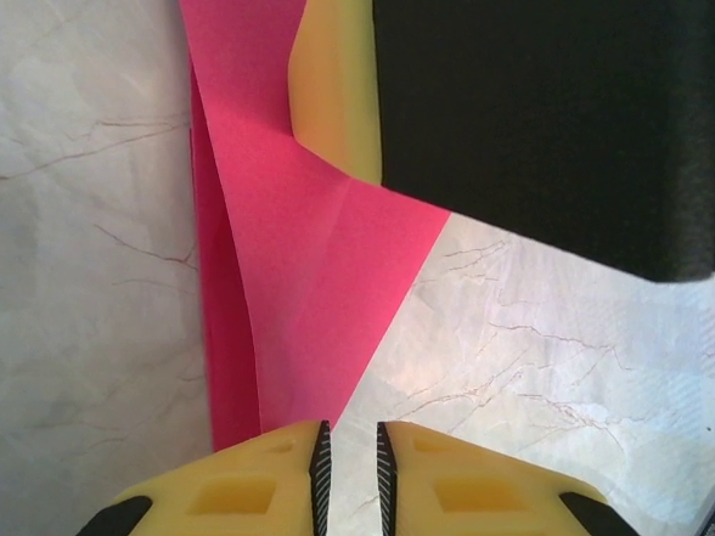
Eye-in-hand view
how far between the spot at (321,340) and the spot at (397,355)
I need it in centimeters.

2.7 cm

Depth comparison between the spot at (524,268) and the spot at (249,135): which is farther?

The spot at (524,268)

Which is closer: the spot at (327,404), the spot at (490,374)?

The spot at (327,404)

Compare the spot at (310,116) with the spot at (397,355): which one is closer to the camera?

The spot at (310,116)

